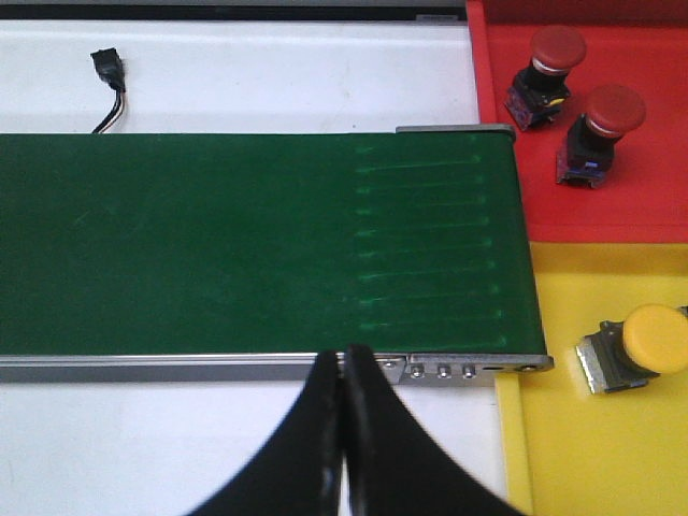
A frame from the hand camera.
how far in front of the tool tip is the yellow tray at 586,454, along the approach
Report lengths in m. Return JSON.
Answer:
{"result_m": 0.168}
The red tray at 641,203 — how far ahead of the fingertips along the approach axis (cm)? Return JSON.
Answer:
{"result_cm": 29.2}
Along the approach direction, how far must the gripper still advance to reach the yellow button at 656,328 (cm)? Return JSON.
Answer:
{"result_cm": 15.6}
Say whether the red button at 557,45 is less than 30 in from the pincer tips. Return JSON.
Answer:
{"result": true}
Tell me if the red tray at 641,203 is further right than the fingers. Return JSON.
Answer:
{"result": true}
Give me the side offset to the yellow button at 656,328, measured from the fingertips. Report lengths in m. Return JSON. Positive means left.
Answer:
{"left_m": -0.165}
